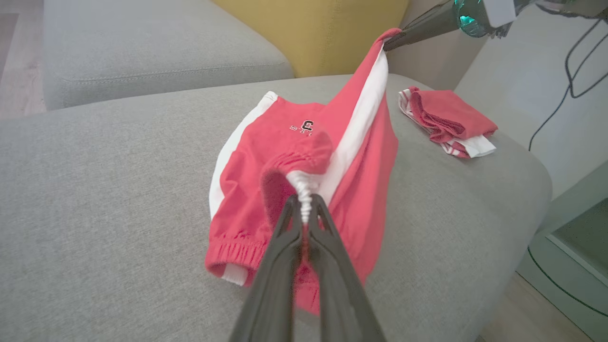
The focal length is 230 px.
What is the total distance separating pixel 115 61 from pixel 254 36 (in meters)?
0.396

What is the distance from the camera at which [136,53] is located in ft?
1.508

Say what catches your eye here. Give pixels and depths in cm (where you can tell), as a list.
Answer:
- yellow cushion [313,33]: 62.6 cm
- garment [361,190]

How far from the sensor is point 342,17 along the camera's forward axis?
0.582m

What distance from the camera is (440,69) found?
700mm

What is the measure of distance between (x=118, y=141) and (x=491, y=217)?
48.9cm

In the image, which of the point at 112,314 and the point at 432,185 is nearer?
the point at 112,314

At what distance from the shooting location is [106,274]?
16.4 centimetres

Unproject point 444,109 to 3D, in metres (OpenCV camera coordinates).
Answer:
(0.255, -0.131, 0.415)

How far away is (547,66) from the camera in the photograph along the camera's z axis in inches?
26.60

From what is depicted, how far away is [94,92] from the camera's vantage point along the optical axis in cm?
41.1

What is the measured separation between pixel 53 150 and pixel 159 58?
0.336 metres

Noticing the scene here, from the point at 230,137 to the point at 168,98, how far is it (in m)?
0.147

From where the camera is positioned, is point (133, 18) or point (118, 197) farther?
point (133, 18)

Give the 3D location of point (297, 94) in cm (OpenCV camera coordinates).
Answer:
(-1.2, -15.5, 41.4)

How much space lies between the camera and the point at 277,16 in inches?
27.97

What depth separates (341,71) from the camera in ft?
2.296

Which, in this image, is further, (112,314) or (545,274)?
(545,274)
